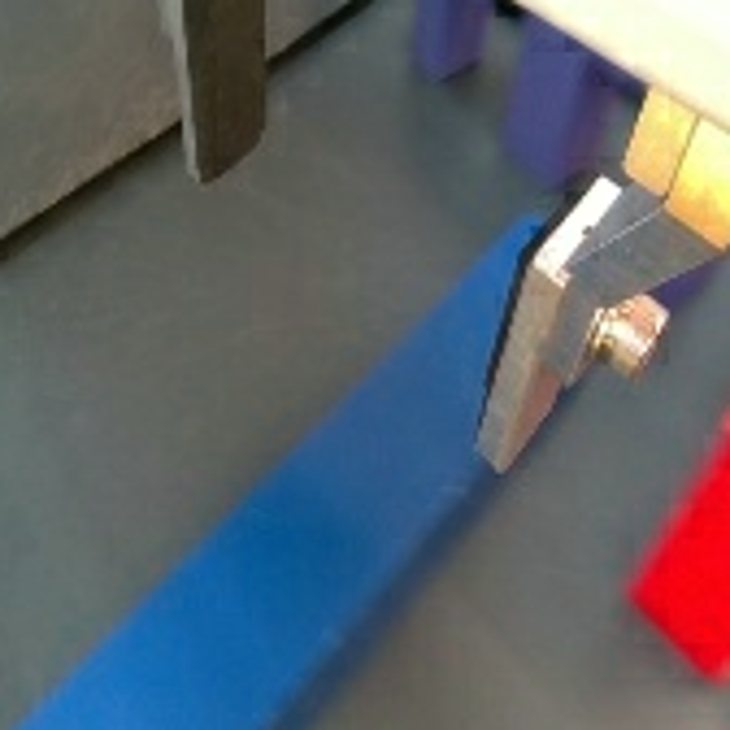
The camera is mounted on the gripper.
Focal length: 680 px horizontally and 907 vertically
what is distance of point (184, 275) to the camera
The range from the camera to point (184, 275) is 0.262 meters.

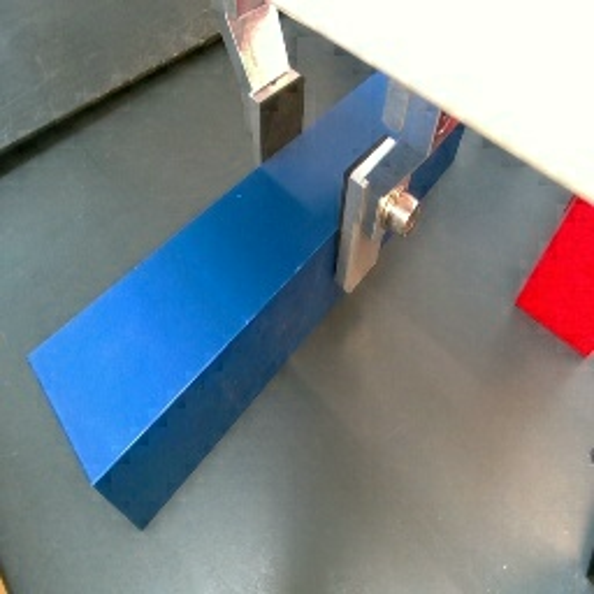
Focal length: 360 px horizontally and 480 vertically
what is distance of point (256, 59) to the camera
The range from the camera to point (256, 59) is 0.138 meters.

